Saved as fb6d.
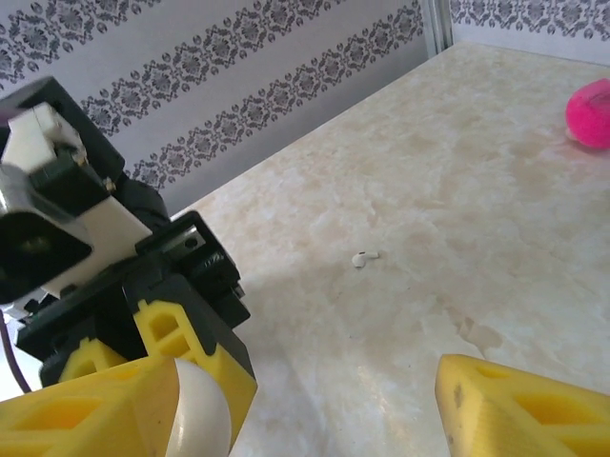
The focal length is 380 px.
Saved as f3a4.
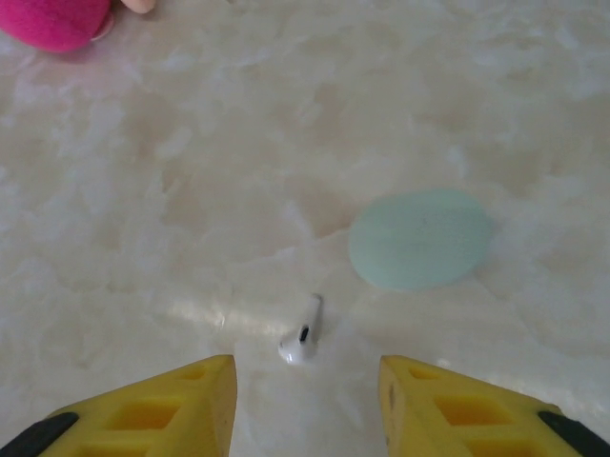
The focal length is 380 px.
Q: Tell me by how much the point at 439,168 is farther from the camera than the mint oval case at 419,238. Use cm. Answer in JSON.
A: {"value_cm": 3.0}
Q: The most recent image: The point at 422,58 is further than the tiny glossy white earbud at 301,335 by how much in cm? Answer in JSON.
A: {"value_cm": 2.7}
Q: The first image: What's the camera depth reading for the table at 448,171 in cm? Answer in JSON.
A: {"value_cm": 51.4}
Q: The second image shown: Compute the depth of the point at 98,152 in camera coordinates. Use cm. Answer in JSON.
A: {"value_cm": 23.4}
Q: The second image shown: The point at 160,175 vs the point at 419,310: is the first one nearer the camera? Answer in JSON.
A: {"value": false}
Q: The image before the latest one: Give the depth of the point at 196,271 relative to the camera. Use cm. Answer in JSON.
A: {"value_cm": 18.9}
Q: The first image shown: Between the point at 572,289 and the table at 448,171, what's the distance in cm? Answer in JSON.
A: {"value_cm": 22.5}
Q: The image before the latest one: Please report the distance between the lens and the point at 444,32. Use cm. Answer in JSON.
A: {"value_cm": 77.5}
